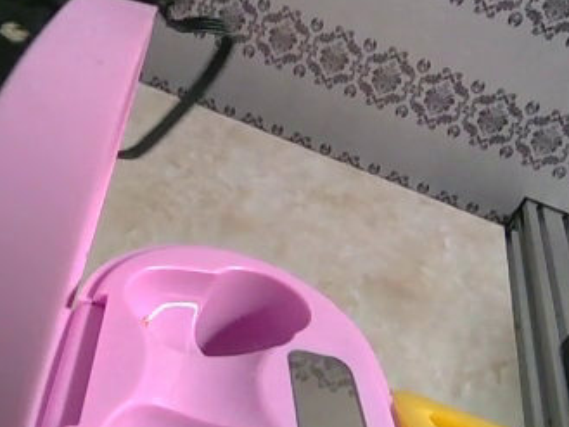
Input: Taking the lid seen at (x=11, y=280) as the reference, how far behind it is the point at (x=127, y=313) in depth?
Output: 3.0 centimetres
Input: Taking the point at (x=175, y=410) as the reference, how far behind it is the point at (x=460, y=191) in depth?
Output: 71.3 centimetres
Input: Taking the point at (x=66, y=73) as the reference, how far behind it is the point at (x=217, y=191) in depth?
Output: 54.4 centimetres
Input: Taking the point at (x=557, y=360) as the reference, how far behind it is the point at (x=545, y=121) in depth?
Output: 14.5 centimetres
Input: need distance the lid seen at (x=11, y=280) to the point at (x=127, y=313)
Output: 3.1 centimetres
